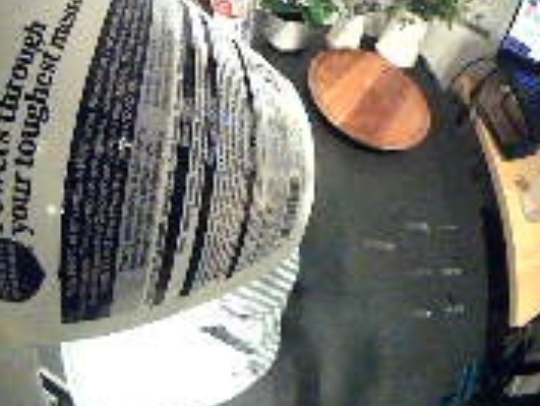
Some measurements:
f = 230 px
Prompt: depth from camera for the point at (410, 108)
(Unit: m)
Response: Approx. 0.383 m.

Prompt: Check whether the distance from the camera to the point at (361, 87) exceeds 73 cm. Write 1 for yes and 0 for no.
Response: 0

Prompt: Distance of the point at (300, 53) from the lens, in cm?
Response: Approx. 44.1 cm.

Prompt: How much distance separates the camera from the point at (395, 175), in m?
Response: Approx. 0.374 m.

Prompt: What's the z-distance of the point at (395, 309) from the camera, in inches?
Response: Approx. 12.2 in.

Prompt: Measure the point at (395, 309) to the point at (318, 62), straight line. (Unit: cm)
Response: Approx. 44.0 cm.

